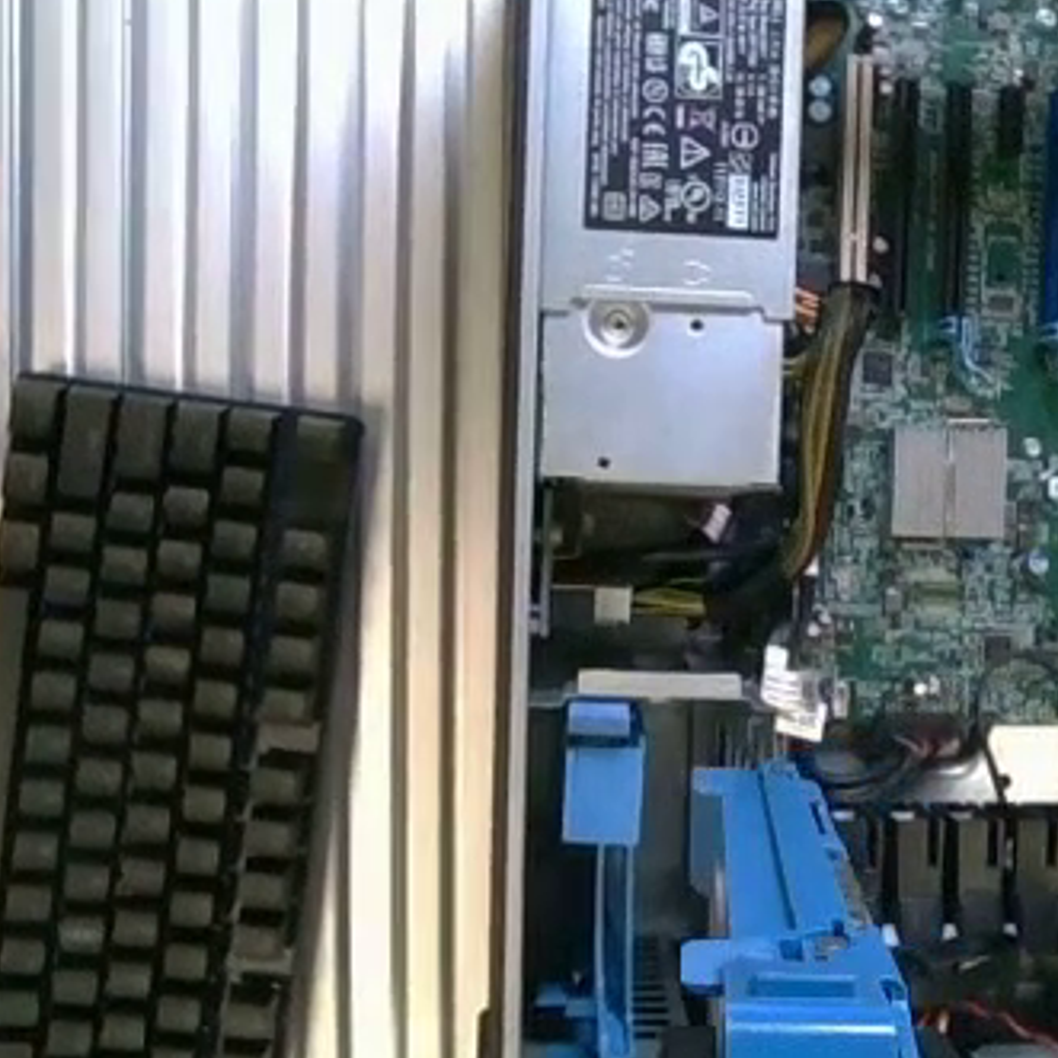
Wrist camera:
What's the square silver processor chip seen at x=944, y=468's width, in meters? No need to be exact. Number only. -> 0.04
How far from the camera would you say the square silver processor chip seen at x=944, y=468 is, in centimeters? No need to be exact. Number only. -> 48
